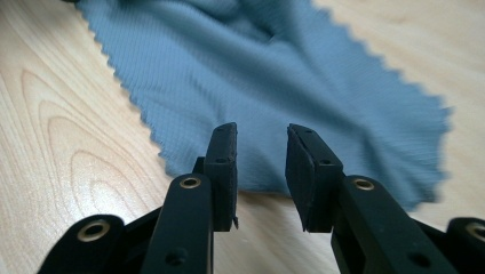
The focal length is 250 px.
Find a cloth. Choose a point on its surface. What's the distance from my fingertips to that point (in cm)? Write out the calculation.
Where the fingertips would meet: pixel (261, 151), depth ≈ 11.2 cm
Cloth: pixel (252, 63), depth ≈ 14.2 cm
Ahead = object depth - fingertip depth = 14.2 - 11.2 = 3.0 cm
Right of the fingertips ≈ -0.3 cm
Down from the fingertips ≈ -4.9 cm
Total distance = √(ahead² + right² + down²) = √(3.0² + (-0.3)² + (-4.9)²) = 5.8 cm
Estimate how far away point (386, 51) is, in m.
0.167
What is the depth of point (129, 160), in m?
0.131
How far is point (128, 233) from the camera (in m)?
0.060
